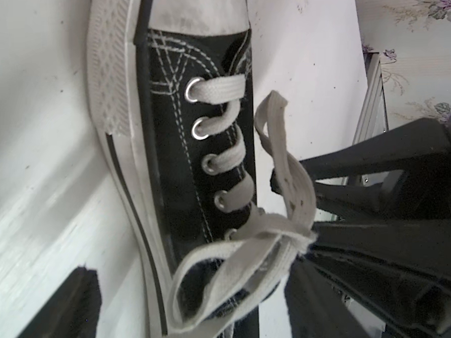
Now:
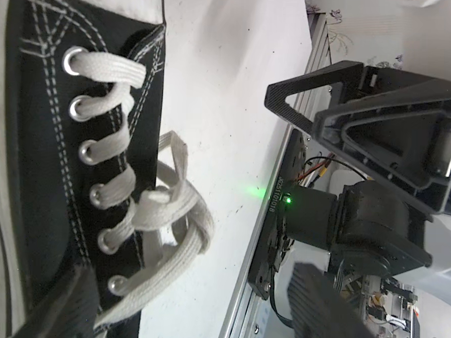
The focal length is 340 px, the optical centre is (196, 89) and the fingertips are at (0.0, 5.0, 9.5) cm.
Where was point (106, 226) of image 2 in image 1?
[231, 227]
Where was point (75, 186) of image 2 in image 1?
[201, 194]
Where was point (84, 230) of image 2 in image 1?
[212, 230]
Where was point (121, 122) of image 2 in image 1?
[237, 135]
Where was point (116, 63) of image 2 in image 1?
[227, 84]
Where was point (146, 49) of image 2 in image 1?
[243, 58]
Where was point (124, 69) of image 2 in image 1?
[234, 87]
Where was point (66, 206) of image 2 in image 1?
[196, 212]
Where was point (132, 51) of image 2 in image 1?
[233, 63]
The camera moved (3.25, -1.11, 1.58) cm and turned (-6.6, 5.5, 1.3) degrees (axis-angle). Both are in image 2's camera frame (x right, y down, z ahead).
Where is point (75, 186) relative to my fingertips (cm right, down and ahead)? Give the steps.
In image 1: (201, 194)
Lens distortion: small
With the camera's turn undone = (201, 194) rotated by (6.6, -5.5, -1.3) degrees = (170, 153)
Parallax in x = 170 - 75 = 95 px
Pixels from centre = 170 - 196 = -26 px
Depth = (focal length × move right - pixels from centre × move ahead) / parallax = (340 × 3.25 - (-26) × 1.58) / 95 = (1105 - (-41.08)) / 95 = 1146.08 / 95 = 12.1 cm
Right of the camera ≈ -4.3 cm
Down from the camera ≈ 3.2 cm
From the fingertips = (right, down, depth) - fingertips = (-4.3, 3.2, 12.1) - (0.0, 5.0, 9.5) = (-4.3, -1.8, 2.6) cm
Between the fingers? no
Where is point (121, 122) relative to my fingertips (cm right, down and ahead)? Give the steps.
In image 1: (237, 135)
Lens distortion: small
With the camera's turn undone = (237, 135) rotated by (6.6, -5.5, -1.3) degrees = (204, 95)
Parallax in x = 204 - 121 = 83 px
Pixels from centre = 204 - 196 = 8 px
Depth = (focal length × move right - pixels from centre × move ahead) / parallax = (340 × 3.25 - 8 × 1.58) / 83 = (1105 - 12.64) / 83 = 1092.36 / 83 = 13.2 cm
Right of the camera = (x - centre x) × depth / focal length = (121 - 196) × 13.2 / 340 = -2.9 cm
Down from the camera = (y - centre y) × depth / focal length = (122 - 89) × 13.2 / 340 = 1.3 cm
From the fingertips = (right, down, depth) - fingertips = (-2.9, 1.3, 13.2) - (0.0, 5.0, 9.5) = (-2.9, -3.7, 3.7) cm
Between the fingers? no
